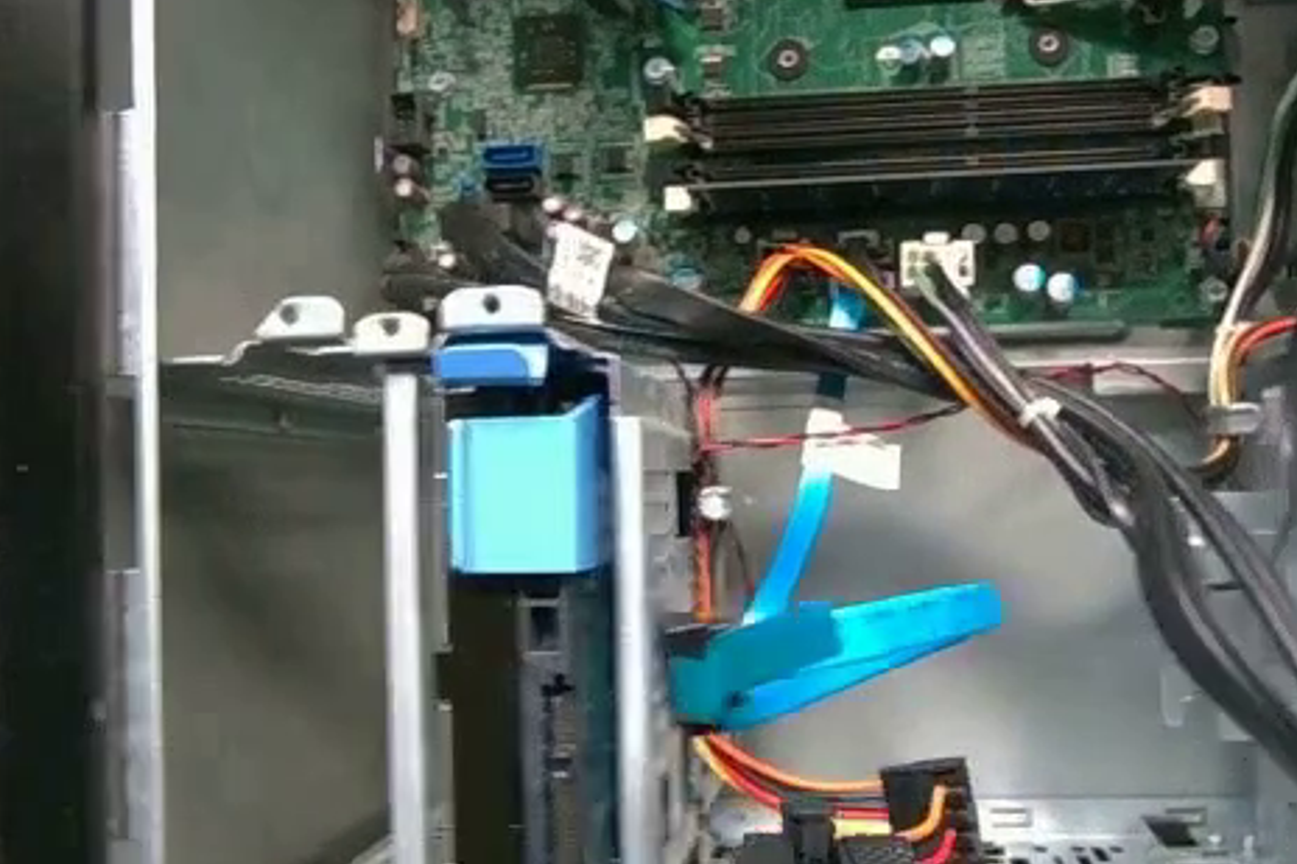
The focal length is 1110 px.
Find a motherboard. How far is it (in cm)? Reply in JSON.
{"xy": [719, 18], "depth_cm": 32.4}
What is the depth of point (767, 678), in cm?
23.2
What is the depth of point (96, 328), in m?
0.179
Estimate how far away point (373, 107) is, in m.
0.322
